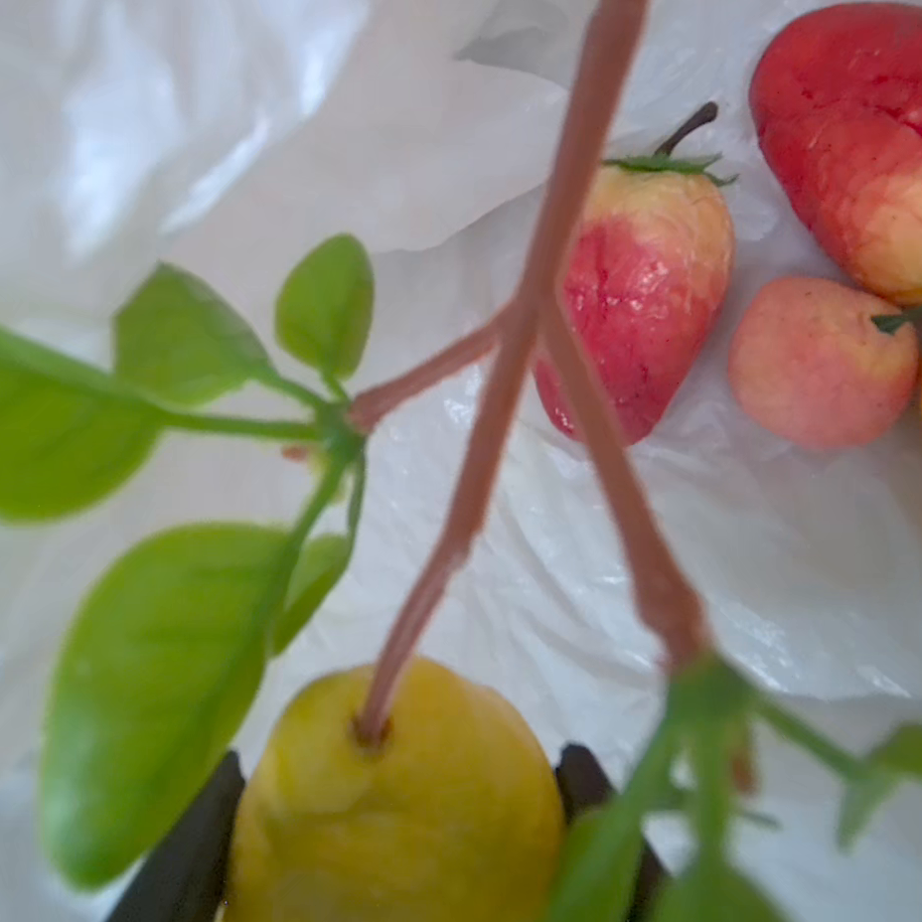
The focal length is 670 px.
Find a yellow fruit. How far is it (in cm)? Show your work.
Location: (394, 849)
Edge pixels: (235, 820), (550, 887)
Size in pixels = √((550 − 235)² + (887 − 820)²) = 322 px
Real size ≈ 3.5 cm
Distance = focal length × real size / size in pixels = 670 × 3.5 / 322 = 7.3 cm
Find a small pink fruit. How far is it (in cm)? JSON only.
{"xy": [819, 374], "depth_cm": 14.4}
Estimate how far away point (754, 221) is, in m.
0.195
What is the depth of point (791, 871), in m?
0.152
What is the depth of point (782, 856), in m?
0.154
